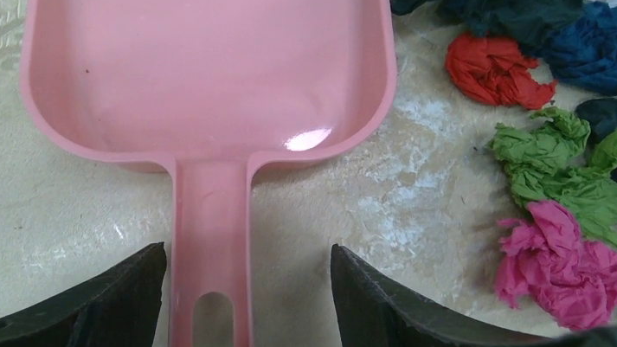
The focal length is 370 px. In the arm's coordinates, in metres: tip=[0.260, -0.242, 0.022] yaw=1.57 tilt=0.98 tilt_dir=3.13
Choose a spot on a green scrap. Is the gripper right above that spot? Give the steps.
Green scrap: pixel (537, 151)
Going straight down, the gripper lands at: (247, 254)
Gap right in the image: about 0.116 m
Gap up in the image: about 0.042 m
Image right, in the arm's axes = (cos(yaw), sin(yaw)) = (cos(1.57), sin(1.57)) = (0.001, 1.000)
Image up, in the arm's axes = (-sin(yaw), cos(yaw)) = (-1.000, 0.001)
Move = gap right * image right + gap up * image up = 0.116 * (0.001, 1.000) + 0.042 * (-1.000, 0.001) = (-0.042, 0.116) m
New position = tip + move = (0.260, -0.242) + (-0.042, 0.116) = (0.218, -0.126) m
Distance to move = sqrt((-0.042)^2 + 0.116^2) = 0.123 m
Lined up (within 0.02 m)? 0.123 >= 0.02, so no
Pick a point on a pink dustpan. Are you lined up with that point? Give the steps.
Pink dustpan: pixel (208, 80)
Going straight down, the gripper lands at: (247, 254)
Gap right in the image: about -0.018 m
Gap up in the image: about 0.076 m
Image right, in the arm's axes = (cos(yaw), sin(yaw)) = (cos(1.57), sin(1.57)) = (0.001, 1.000)
Image up, in the arm's axes = (-sin(yaw), cos(yaw)) = (-1.000, 0.001)
Move = gap right * image right + gap up * image up = -0.018 * (0.001, 1.000) + 0.076 * (-1.000, 0.001) = (-0.076, -0.018) m
New position = tip + move = (0.260, -0.242) + (-0.076, -0.018) = (0.184, -0.260) m
Distance to move = sqrt((-0.076)^2 + (-0.018)^2) = 0.078 m
Lined up (within 0.02 m)? 0.078 >= 0.02, so no
